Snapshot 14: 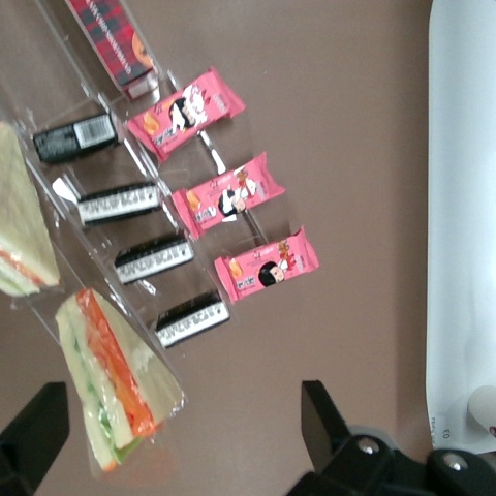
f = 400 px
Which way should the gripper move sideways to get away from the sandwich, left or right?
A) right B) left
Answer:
A
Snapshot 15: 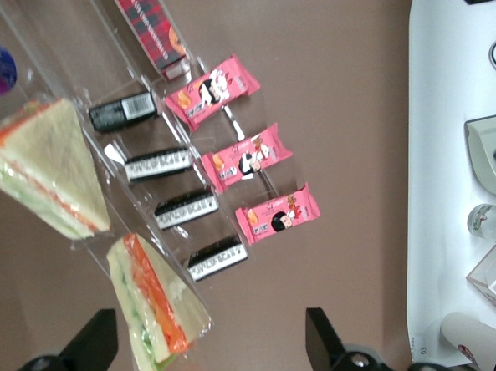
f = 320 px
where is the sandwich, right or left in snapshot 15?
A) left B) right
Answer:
A
